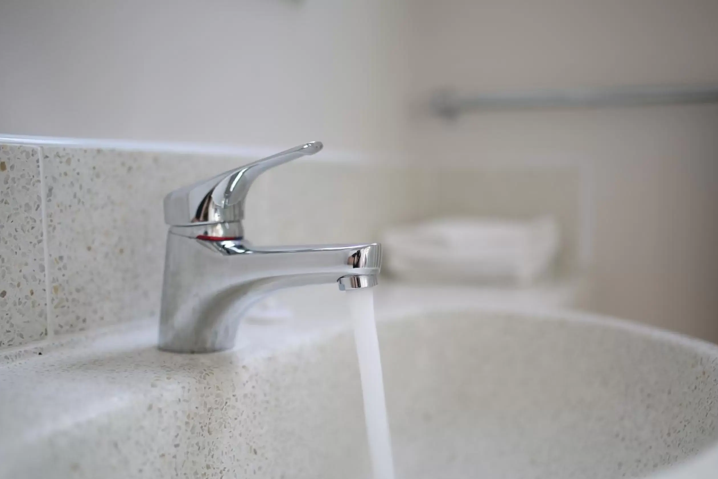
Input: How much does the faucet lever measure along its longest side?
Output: 4.4 in
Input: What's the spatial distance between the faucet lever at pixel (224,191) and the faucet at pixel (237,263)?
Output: 1.9 in
